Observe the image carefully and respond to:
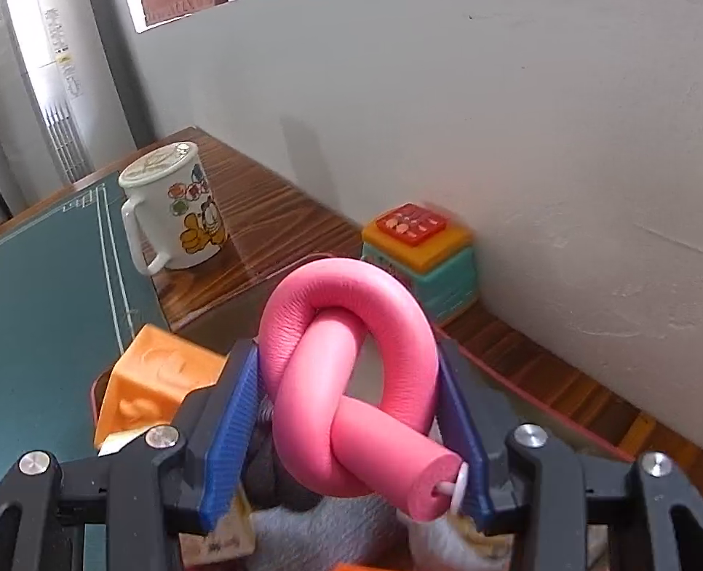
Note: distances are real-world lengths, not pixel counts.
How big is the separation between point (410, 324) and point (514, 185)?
0.497ft

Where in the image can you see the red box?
(562, 426)

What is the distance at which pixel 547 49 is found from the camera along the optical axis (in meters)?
0.16

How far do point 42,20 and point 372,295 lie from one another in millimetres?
1468

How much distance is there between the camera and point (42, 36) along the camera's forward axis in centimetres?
94.9

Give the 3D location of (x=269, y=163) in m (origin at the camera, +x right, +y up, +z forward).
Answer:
(-0.104, 0.154, 0.546)

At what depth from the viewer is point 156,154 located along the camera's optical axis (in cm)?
39.9

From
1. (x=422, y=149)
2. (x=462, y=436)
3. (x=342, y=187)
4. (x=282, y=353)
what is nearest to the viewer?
(x=462, y=436)

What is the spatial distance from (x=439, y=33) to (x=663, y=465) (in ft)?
0.72

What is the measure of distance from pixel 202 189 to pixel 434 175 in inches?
8.88

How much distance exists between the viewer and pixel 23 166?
1235 mm

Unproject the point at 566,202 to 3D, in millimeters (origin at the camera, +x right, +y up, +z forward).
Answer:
(106, 38, 199)

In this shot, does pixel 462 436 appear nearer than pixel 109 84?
Yes

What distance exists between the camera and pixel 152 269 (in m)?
0.40

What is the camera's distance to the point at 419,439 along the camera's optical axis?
0.08 m

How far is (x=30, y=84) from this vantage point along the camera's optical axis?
0.97 m

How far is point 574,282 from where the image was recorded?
220 millimetres

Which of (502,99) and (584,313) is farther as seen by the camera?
(584,313)
